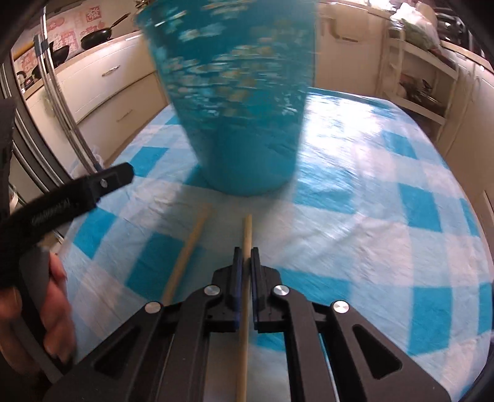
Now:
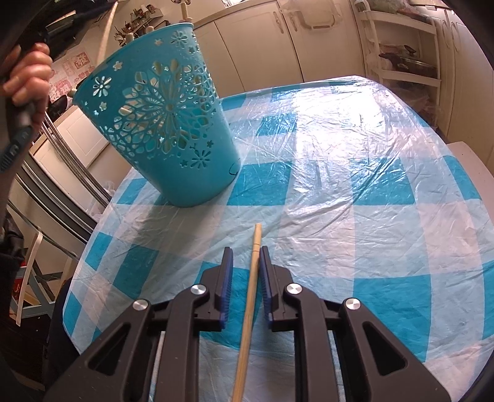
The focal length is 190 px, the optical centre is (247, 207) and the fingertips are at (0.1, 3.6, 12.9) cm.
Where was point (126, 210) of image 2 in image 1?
[138, 183]
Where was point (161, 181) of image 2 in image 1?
[211, 156]
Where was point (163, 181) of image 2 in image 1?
[213, 157]
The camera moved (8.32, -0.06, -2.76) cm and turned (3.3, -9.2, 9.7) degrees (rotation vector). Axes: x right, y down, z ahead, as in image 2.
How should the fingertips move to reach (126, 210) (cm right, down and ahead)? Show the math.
Same point in image 1: (138, 183)
Lens distortion: too large to triangulate
Depth by eye ~ 24.4 cm
Right of the camera ~ -18.1 cm
Down from the camera ~ 0.5 cm
Offset = (right, down, depth) - fingertips = (-18.1, 0.5, 24.4) - (0.1, 3.6, 12.9) = (-18.2, -3.1, 11.5) cm
Is that point where the fingertips would close? no
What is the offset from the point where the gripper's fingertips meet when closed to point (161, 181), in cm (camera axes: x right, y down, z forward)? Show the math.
Same point in image 1: (211, 156)
Lens distortion: too large to triangulate
Depth by eye ~ 16.5 cm
Right of the camera ~ -8.1 cm
Down from the camera ~ -2.5 cm
Offset = (right, down, depth) - fingertips = (-8.1, -2.5, 16.5) - (0.1, 3.6, 12.9) = (-8.2, -6.1, 3.6) cm
Is that point where the fingertips would close? no
